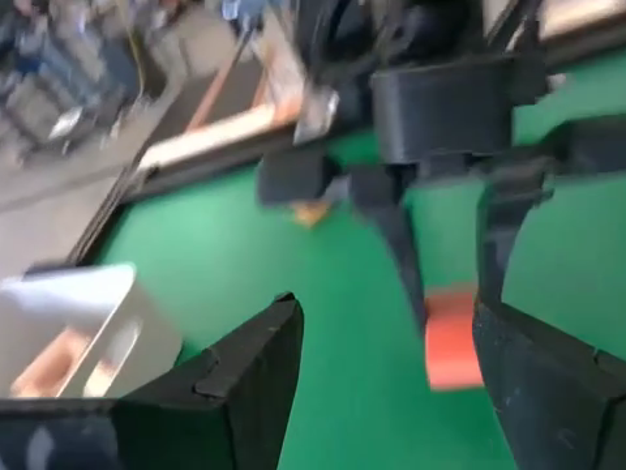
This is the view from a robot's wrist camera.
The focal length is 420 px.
Operator: Estimate depth: the spot at pixel (x=118, y=436). In centimetres, please. Roughly is fine. Digits only.
Robot: 4
Operator: Answer this for the image: the spot at pixel (x=217, y=354) closer to the camera than the spot at pixel (x=102, y=191)? Write 1 for yes and 0 for no.
Robot: 1
Operator: More than 400 cm between the camera and the spot at pixel (x=71, y=191)? Write 1 for yes and 0 for no.
Robot: 0
Operator: nearer the camera? the spot at pixel (x=359, y=370) or the spot at pixel (x=275, y=421)
Robot: spot at pixel (x=275, y=421)
Operator: How far does the spot at pixel (x=397, y=199) lie from the point of view of this shot (centimetres)? Roughly is fine. Digits only.
Robot: 21
